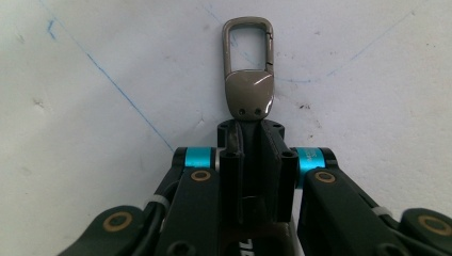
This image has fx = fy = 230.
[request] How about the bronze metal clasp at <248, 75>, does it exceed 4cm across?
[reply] nope
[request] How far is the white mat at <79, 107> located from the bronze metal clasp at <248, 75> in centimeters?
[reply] around 7.6cm
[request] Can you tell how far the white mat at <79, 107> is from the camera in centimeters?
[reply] around 10.2cm
